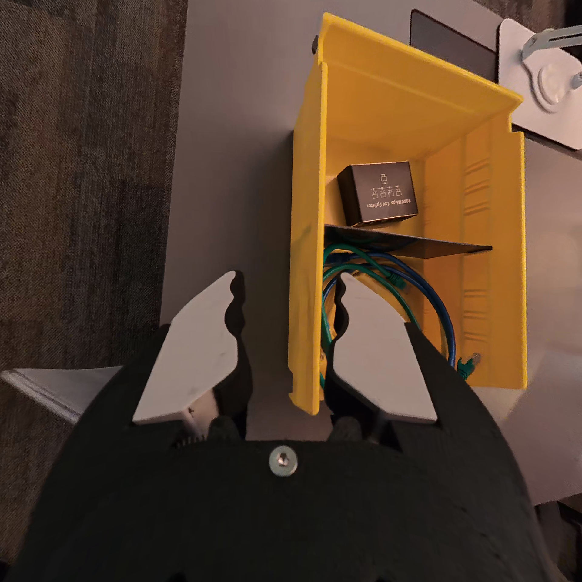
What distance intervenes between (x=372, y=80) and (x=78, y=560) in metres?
0.305

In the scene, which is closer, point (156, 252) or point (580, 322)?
point (580, 322)

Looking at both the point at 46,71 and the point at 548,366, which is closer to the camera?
the point at 548,366

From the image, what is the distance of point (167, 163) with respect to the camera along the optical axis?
901mm

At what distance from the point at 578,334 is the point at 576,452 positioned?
0.197 meters

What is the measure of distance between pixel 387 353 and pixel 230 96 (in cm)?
29.6

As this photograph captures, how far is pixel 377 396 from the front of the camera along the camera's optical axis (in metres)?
0.066

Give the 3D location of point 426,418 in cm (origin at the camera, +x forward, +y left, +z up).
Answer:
(6.1, -3.4, -3.2)

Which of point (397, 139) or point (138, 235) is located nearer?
point (397, 139)

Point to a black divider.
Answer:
(409, 247)

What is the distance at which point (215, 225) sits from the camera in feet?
0.800

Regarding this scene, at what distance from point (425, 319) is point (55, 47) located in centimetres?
136.6

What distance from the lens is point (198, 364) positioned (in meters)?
0.075

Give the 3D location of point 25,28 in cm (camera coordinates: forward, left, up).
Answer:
(78.7, 85.6, 84.5)

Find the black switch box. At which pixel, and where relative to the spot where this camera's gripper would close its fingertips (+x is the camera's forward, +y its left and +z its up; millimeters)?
[378,197], offset (122, -95, 93)

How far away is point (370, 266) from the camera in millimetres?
283

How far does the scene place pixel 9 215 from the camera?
2.497 ft

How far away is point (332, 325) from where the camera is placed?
275 millimetres

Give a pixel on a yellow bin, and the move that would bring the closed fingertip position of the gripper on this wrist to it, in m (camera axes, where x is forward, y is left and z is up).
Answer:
[492, 255], offset (0.104, -0.205, 0.027)

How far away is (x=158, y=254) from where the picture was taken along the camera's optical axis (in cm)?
88.2
